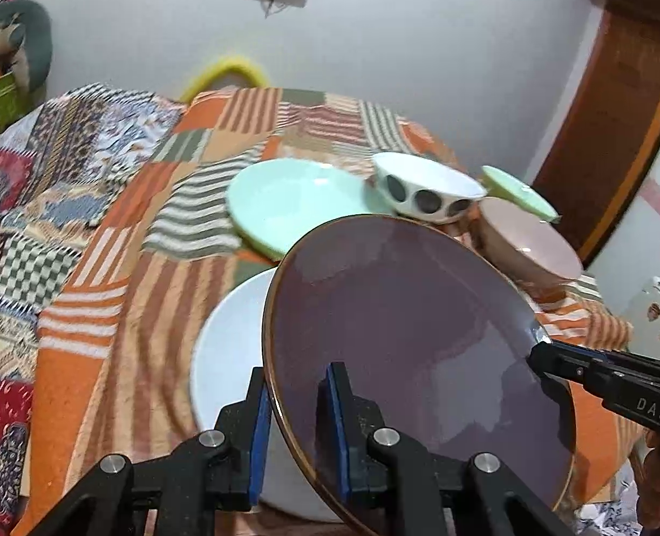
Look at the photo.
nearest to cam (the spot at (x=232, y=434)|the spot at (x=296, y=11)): the spot at (x=232, y=434)
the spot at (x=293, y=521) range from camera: 0.14 m
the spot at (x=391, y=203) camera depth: 0.37 m
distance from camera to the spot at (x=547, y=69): 1.56 m
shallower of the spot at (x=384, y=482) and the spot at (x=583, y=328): the spot at (x=384, y=482)
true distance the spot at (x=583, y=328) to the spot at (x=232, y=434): 0.42 m
